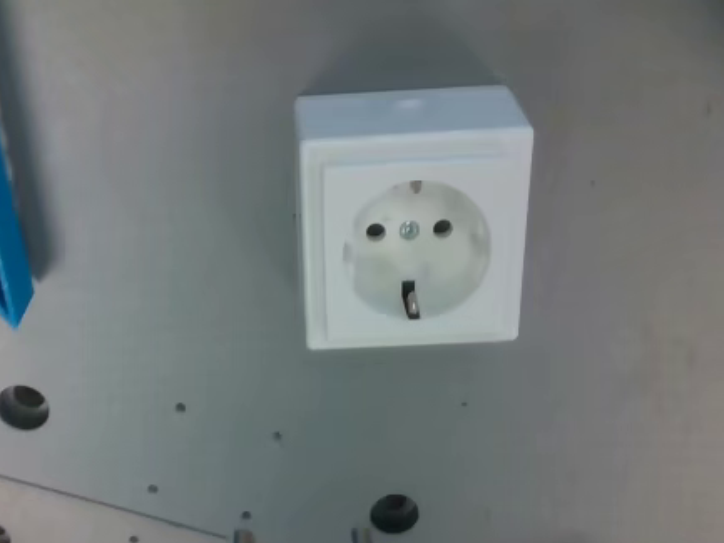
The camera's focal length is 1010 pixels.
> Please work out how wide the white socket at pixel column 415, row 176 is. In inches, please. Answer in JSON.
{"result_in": 2.4}
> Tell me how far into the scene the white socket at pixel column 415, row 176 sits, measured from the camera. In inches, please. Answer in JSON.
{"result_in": 10.4}
